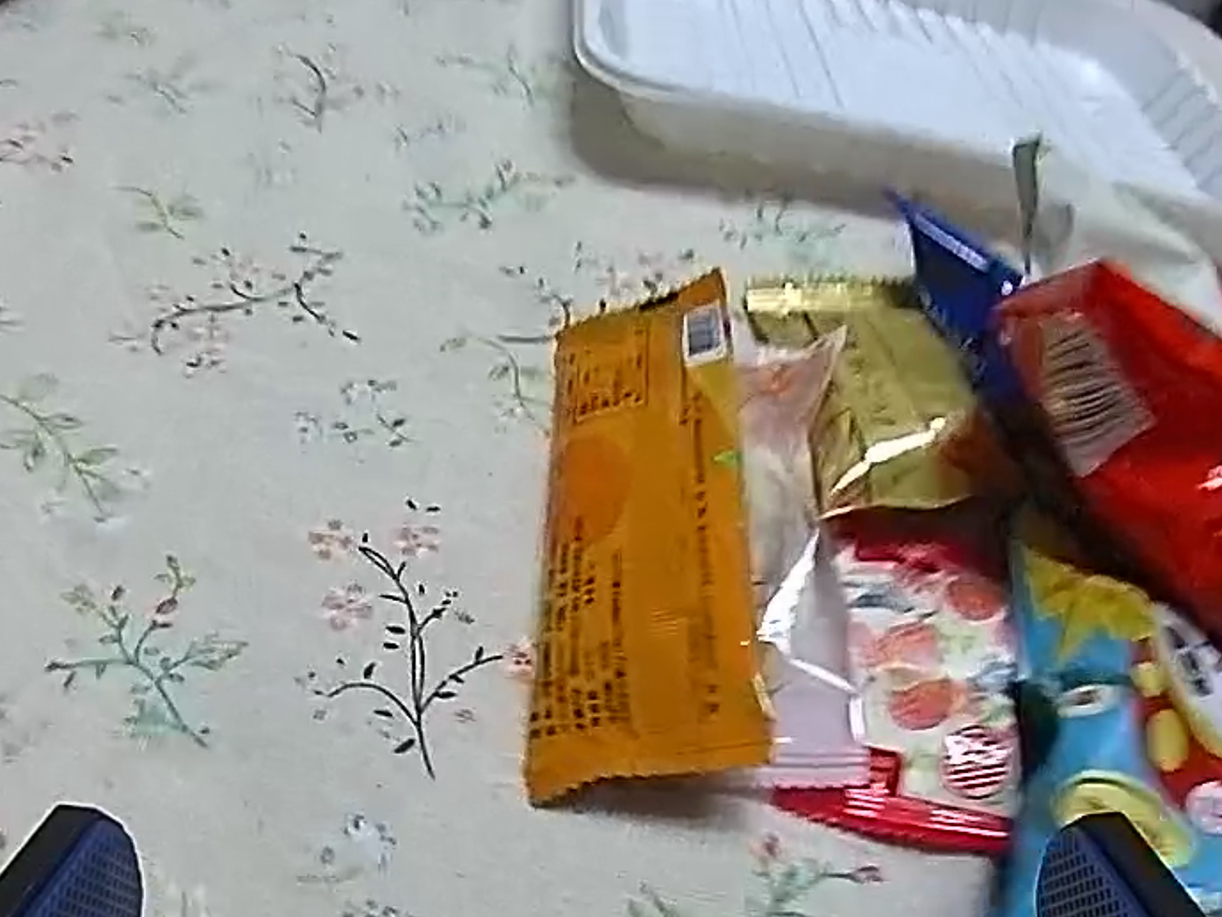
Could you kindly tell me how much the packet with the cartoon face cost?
I'm sorry, but I can't tell its price from the photo.
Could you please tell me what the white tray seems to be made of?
The white tray seems to be made of plastic.
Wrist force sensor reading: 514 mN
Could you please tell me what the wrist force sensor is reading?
The wrist force sensor is reading 514 mN.
Wider than 80 mm? I mean the orange packet @ (640, 555). Answer yes or no.
No.
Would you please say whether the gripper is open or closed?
The gripper appears to be open, as its two fingertips are far apart.
